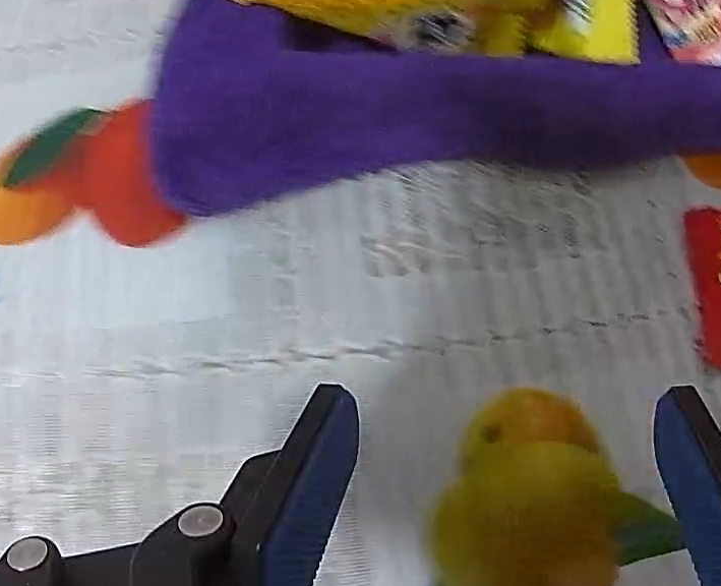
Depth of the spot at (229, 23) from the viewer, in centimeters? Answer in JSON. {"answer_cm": 16.1}
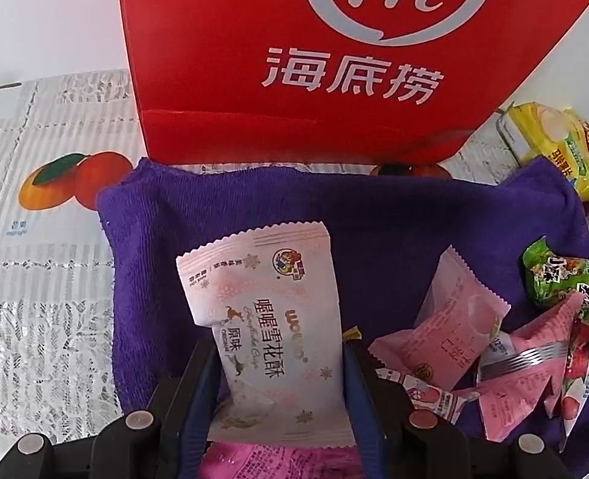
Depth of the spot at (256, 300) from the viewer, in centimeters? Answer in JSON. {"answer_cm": 10.9}
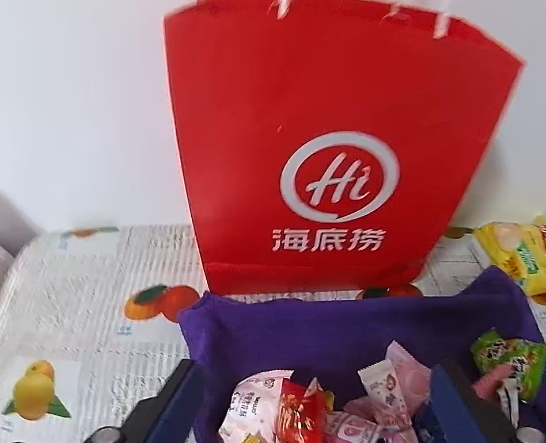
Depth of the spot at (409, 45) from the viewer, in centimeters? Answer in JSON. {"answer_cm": 17.5}
